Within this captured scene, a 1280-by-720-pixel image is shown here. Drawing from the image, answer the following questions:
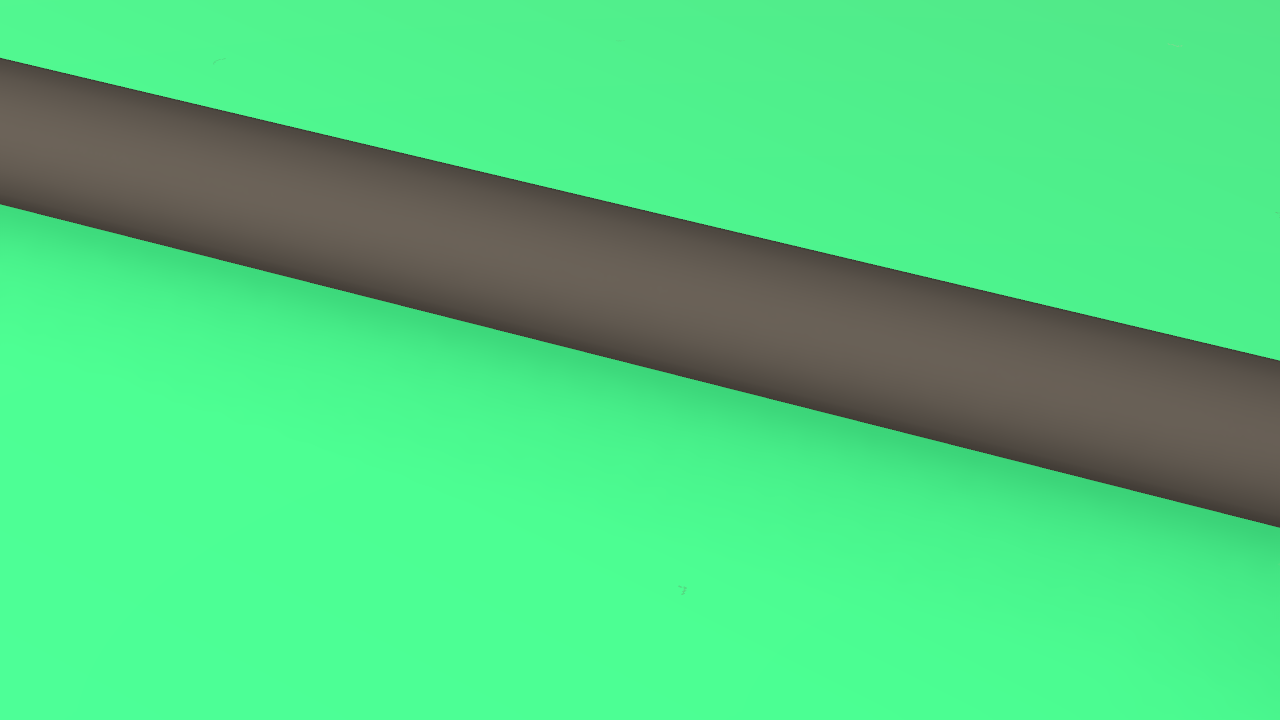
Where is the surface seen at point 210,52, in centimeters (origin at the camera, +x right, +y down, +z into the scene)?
(-8.3, -5.9, 63.9)

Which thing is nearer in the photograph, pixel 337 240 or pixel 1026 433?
pixel 1026 433

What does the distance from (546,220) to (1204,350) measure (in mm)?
107

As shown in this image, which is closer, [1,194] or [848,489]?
[848,489]

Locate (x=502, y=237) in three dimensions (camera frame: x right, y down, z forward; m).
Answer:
(-0.022, -0.020, 0.533)

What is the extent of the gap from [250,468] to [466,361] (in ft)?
0.156

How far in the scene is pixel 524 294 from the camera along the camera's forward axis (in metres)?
0.533

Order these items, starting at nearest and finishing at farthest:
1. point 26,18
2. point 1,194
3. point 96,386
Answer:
point 96,386 → point 1,194 → point 26,18

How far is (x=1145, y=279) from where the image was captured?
1.894 feet

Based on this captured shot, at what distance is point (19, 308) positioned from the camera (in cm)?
54.9

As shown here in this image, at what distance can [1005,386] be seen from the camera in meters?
0.506

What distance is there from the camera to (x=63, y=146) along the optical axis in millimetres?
558

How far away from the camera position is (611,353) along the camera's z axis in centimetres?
53.5

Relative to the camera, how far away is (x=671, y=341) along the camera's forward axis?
0.525 m

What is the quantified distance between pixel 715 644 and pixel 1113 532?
0.070 meters

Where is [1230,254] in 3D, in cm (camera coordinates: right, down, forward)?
(10.5, -1.9, 58.7)

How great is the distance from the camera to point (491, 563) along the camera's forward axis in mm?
490

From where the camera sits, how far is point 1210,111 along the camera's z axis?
2.095 ft

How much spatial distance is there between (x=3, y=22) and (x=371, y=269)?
0.141 m

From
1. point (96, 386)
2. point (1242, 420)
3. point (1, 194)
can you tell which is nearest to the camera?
point (1242, 420)

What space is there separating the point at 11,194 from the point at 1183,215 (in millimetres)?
209

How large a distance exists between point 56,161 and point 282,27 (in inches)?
3.99
